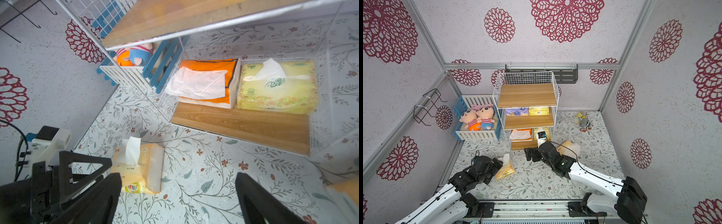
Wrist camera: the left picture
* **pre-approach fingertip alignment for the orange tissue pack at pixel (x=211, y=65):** right by 0.080m and up by 0.042m
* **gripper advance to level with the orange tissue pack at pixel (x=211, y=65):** 0.261m
